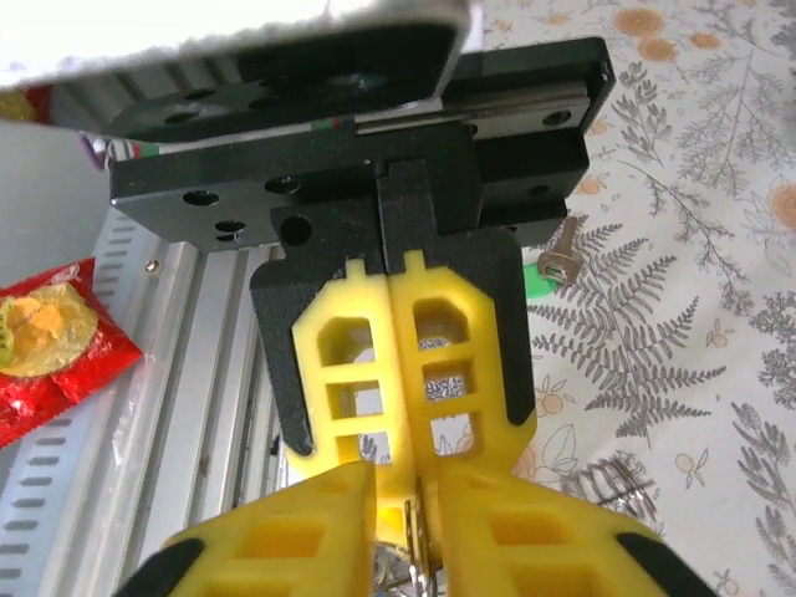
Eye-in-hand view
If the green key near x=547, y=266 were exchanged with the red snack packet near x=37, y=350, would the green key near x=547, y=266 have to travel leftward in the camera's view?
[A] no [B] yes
B
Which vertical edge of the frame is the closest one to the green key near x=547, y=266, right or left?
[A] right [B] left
A
